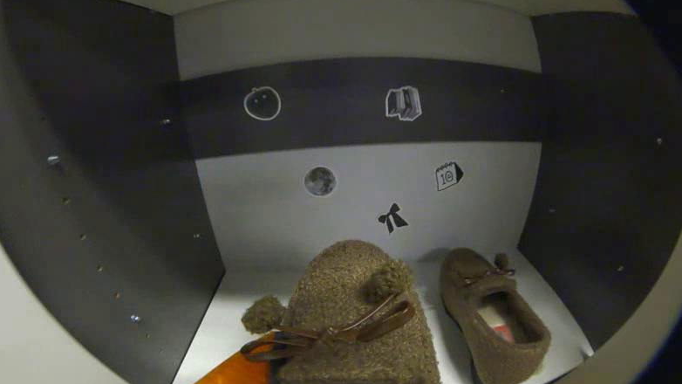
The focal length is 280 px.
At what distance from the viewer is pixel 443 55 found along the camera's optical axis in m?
0.289

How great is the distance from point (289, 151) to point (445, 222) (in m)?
0.244

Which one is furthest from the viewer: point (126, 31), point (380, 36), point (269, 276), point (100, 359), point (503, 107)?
point (269, 276)

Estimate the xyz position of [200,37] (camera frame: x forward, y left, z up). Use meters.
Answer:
(0.248, 0.153, 0.209)

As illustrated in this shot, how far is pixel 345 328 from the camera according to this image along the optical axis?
0.319 ft

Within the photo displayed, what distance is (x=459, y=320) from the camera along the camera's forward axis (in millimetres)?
249

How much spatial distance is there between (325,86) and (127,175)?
0.229 meters

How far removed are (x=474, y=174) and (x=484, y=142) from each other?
0.171ft

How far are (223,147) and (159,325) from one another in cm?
23.9

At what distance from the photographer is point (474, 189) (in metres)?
0.366

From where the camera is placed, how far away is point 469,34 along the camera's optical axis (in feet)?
0.911

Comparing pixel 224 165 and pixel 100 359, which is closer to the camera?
pixel 100 359

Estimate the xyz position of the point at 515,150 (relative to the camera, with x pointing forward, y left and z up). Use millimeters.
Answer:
(346, -260, 69)

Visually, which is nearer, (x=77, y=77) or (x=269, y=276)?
(x=77, y=77)

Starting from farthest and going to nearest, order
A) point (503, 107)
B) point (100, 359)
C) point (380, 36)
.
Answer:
point (503, 107) > point (380, 36) > point (100, 359)

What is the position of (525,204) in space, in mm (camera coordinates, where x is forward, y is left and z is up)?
(384, -306, -19)

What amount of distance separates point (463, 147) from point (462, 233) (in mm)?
148

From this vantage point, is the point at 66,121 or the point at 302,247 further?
the point at 302,247

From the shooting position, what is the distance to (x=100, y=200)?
0.479ft

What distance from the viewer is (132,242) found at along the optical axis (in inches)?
7.14

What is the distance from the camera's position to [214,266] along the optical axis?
1.147 ft

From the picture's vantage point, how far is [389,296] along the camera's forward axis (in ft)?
0.362

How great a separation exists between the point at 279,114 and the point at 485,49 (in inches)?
11.44
